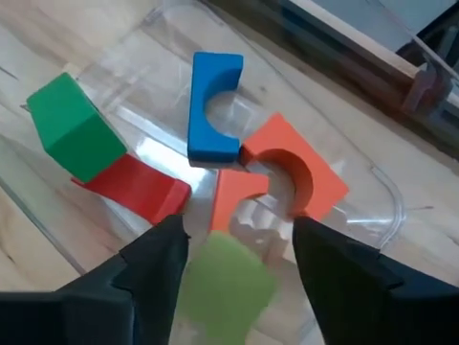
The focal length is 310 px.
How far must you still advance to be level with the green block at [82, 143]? 54 millimetres
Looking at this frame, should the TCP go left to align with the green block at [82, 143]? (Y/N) Y
